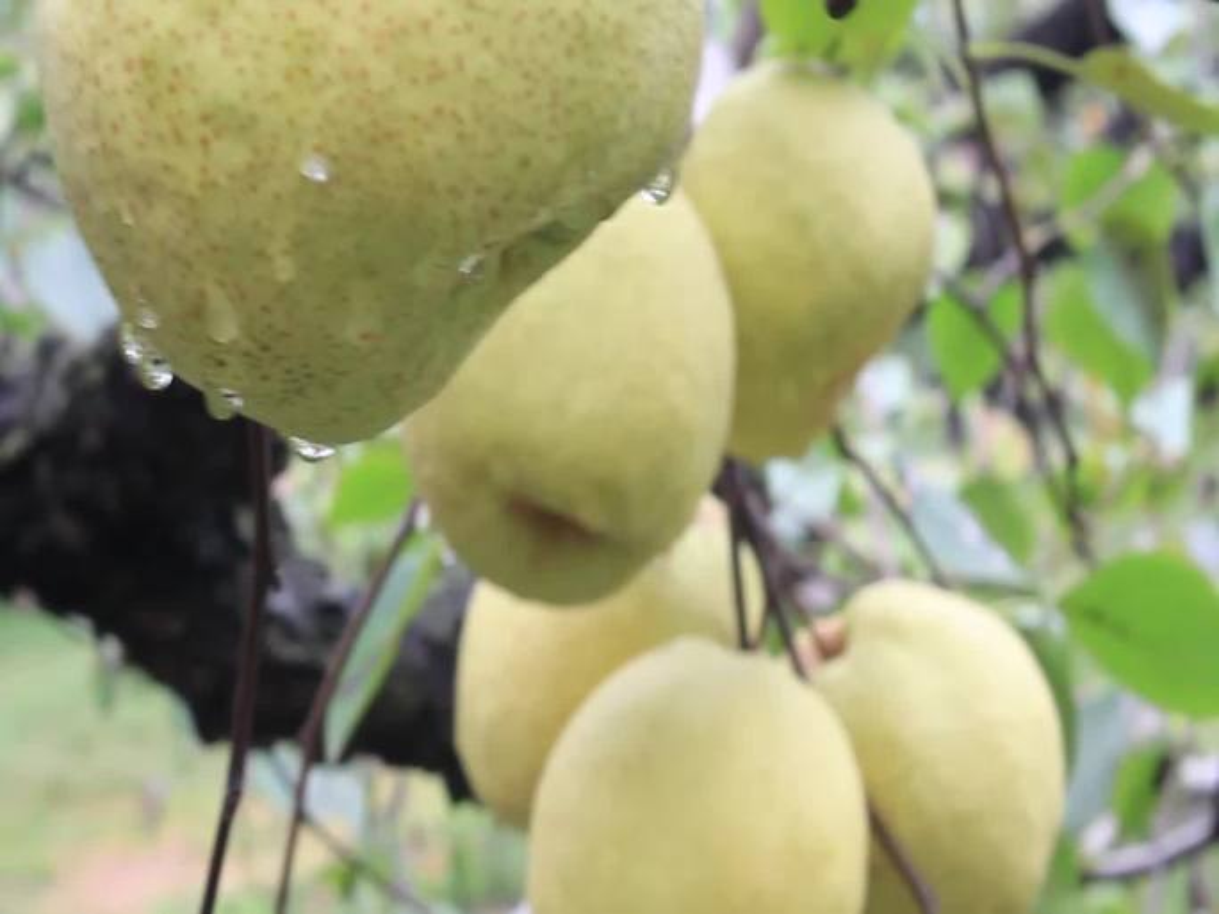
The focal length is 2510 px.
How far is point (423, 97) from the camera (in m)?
0.386
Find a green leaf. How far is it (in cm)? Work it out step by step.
Location: (382, 640)
Endpoints: (327, 758), (430, 537)
Size in pixels = sqrt((430 - 327)**2 + (758 - 537)**2) = 244 px
Real size ~ 6.3 cm
Depth = focal length * real size / size in pixels = 2510 * 6.3 / 244 = 64.8 cm
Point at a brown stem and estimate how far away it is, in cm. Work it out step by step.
Location: (738, 579)
Endpoints: (733, 506), (744, 649)
Size in pixels = sqrt((744 - 733)**2 + (649 - 506)**2) = 143 px
Real size ~ 3.4 cm
Depth = focal length * real size / size in pixels = 2510 * 3.4 / 143 = 59.7 cm
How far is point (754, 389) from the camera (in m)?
0.582
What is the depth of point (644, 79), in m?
0.398
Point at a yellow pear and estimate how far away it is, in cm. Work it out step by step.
Location: (587, 412)
Endpoints: (490, 579), (697, 216)
Size in pixels = sqrt((697 - 490)**2 + (579 - 216)**2) = 418 px
Real size ~ 8.8 cm
Depth = focal length * real size / size in pixels = 2510 * 8.8 / 418 = 52.8 cm
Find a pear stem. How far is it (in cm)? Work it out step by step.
Location: (765, 553)
Endpoints: (729, 458), (801, 677)
Size in pixels = sqrt((801 - 729)**2 + (677 - 458)**2) = 231 px
Real size ~ 5.6 cm
Depth = focal length * real size / size in pixels = 2510 * 5.6 / 231 = 60.8 cm
